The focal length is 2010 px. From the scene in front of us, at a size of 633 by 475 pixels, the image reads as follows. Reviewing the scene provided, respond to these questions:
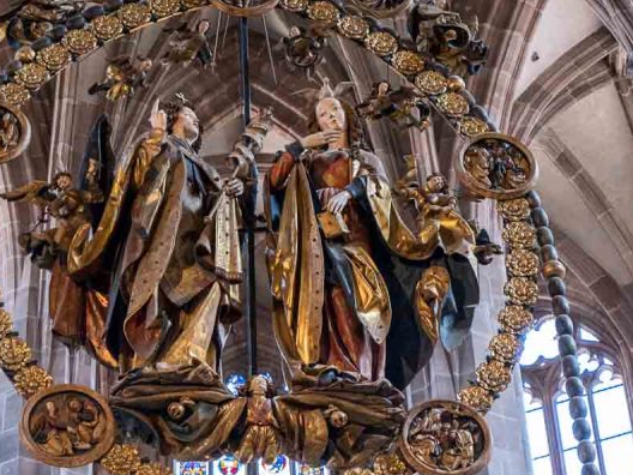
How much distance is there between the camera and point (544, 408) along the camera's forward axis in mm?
18881

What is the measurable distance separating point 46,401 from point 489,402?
201cm

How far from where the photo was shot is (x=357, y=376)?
9.12m

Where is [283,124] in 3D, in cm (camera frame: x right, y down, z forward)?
(-30, -103, 1836)

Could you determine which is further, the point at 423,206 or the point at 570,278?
the point at 570,278

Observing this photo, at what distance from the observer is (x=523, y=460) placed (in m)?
15.2

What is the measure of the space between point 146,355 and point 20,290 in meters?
7.12

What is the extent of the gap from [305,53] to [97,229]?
61.3 inches

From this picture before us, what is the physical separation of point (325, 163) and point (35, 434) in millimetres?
2134

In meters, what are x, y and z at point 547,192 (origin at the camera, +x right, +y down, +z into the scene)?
(2.23, -0.43, 19.50)

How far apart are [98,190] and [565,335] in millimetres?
2317

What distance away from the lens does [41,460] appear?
880cm

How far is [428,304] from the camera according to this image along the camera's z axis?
9480mm

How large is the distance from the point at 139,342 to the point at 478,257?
5.39 feet

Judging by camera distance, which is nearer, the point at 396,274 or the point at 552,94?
the point at 396,274

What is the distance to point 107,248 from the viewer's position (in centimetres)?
944

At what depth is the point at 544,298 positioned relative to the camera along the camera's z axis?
19589 mm

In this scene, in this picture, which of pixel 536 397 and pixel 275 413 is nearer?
pixel 275 413

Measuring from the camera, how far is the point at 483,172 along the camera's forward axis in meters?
9.88

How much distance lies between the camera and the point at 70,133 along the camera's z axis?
16854 mm

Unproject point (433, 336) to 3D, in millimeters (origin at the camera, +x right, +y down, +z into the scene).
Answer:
(547, 463, 9449)
